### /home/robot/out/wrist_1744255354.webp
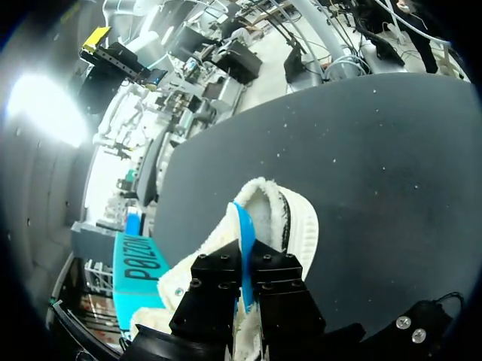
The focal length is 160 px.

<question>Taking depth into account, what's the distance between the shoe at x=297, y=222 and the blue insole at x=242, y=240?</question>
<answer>~0.044 meters</answer>
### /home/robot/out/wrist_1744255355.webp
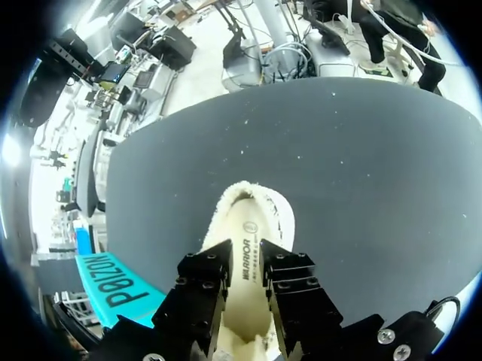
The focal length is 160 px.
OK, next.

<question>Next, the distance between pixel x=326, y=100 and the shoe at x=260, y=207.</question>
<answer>~0.156 meters</answer>
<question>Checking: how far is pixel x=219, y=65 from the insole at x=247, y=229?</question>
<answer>Close to 1.661 meters.</answer>
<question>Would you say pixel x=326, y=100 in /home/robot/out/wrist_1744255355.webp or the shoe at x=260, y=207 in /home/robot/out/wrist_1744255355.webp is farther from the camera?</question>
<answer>Pixel x=326, y=100 in /home/robot/out/wrist_1744255355.webp is the farther one.</answer>
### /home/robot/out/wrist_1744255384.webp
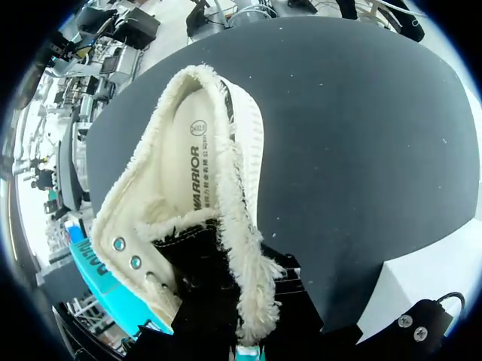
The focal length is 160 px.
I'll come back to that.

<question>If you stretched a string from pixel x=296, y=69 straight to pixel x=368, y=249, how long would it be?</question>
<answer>0.244 meters or so.</answer>
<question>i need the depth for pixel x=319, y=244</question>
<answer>About 0.170 meters.</answer>
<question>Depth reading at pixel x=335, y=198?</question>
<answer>Close to 0.157 meters.</answer>
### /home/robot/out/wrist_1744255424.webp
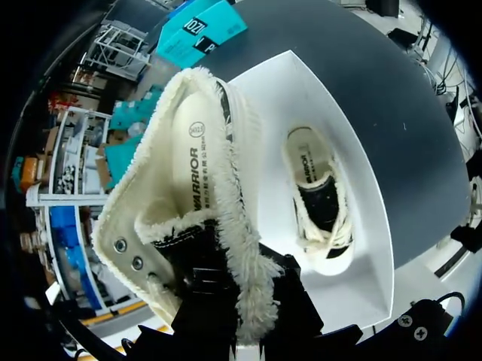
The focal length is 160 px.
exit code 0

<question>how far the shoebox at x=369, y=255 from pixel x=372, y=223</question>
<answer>0.103 meters or so.</answer>
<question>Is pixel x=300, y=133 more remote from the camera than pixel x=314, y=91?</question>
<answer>yes</answer>
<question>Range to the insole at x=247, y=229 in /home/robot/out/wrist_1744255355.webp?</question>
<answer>Maybe 0.156 meters.</answer>
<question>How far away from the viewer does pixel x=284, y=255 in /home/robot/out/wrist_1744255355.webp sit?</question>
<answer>The depth is 0.089 meters.</answer>
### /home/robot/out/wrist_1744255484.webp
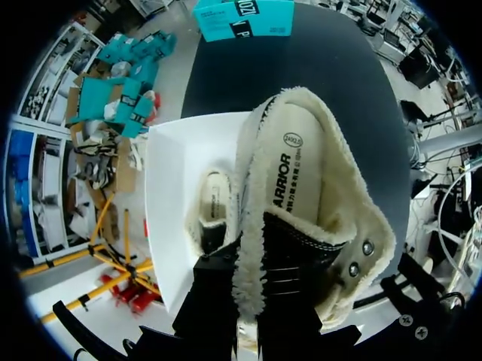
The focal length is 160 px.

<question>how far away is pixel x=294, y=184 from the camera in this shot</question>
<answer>Close to 0.135 meters.</answer>
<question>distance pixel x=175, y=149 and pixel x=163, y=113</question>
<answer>Roughly 1.151 meters.</answer>
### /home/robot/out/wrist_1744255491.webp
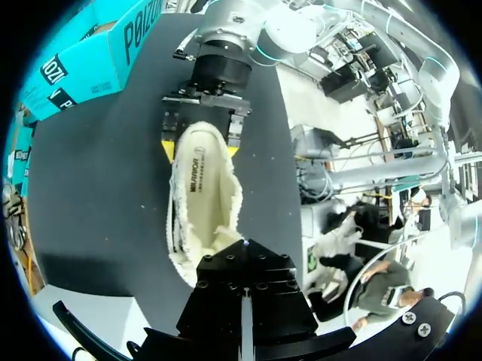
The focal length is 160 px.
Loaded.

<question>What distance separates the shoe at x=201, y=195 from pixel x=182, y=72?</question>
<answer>Just about 0.268 meters.</answer>
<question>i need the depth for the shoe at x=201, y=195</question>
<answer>The shoe at x=201, y=195 sits about 0.235 meters away.</answer>
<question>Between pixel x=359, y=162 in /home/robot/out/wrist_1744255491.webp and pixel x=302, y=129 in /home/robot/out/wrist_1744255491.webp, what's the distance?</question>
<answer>About 1.540 meters.</answer>
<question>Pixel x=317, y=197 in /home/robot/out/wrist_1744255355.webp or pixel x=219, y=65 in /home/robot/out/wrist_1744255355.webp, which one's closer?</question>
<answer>Pixel x=317, y=197 in /home/robot/out/wrist_1744255355.webp, by the look of it.</answer>
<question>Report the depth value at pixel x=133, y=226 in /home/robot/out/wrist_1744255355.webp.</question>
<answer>Approximately 0.300 meters.</answer>
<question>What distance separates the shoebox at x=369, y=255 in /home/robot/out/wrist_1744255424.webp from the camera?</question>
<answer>It's roughly 0.200 meters from the lens.</answer>
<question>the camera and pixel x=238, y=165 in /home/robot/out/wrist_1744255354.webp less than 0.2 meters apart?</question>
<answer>no</answer>
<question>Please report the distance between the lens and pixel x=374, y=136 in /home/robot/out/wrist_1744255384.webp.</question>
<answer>It's roughly 0.131 meters from the lens.</answer>
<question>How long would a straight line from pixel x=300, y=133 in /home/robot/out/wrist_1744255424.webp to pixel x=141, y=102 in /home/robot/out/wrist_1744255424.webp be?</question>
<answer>~2.117 meters</answer>
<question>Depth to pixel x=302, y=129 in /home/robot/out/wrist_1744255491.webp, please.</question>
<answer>About 0.987 meters from the camera.</answer>
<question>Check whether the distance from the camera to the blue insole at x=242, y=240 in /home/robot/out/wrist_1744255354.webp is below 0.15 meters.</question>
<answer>yes</answer>
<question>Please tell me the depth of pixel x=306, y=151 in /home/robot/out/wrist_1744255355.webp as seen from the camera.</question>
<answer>Approximately 0.168 meters.</answer>
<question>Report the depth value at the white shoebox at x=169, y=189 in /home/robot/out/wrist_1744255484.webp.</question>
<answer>Its depth is about 0.310 meters.</answer>
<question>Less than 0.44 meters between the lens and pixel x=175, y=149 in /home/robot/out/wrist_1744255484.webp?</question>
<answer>yes</answer>
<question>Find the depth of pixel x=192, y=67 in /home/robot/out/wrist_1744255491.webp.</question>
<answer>Depth: 0.269 meters.</answer>
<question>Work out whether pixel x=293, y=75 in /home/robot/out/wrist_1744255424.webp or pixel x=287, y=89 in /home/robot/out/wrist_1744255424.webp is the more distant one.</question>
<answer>Pixel x=287, y=89 in /home/robot/out/wrist_1744255424.webp, it's more distant.</answer>
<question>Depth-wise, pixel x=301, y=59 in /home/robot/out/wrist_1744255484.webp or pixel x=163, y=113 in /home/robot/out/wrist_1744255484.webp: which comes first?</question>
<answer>Pixel x=301, y=59 in /home/robot/out/wrist_1744255484.webp.</answer>
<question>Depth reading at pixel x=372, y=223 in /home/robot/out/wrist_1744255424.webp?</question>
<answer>Close to 0.157 meters.</answer>
